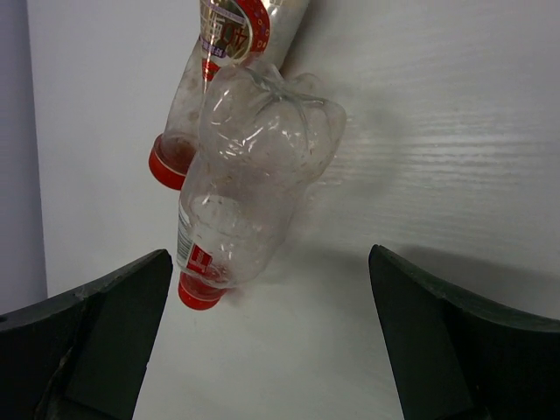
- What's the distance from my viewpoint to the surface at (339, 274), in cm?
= 17.9
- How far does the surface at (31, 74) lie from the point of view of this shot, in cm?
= 55.6
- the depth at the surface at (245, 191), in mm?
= 148
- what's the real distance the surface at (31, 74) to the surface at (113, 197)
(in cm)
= 36.6
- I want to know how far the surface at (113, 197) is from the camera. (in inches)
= 14.2
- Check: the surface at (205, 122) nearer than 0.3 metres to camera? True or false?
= True
